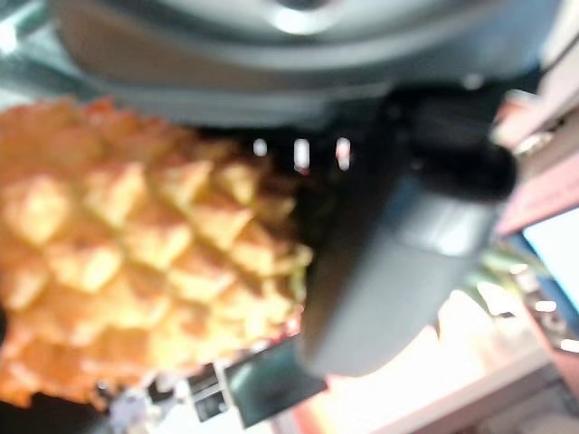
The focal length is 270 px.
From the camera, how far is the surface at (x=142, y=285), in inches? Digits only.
3.1
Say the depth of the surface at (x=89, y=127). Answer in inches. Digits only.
3.3
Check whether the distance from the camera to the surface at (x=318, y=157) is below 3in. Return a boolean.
false
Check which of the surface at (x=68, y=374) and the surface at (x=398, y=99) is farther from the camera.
surface at (x=68, y=374)
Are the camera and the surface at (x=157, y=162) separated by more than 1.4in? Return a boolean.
true
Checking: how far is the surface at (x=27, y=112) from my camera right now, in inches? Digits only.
3.4
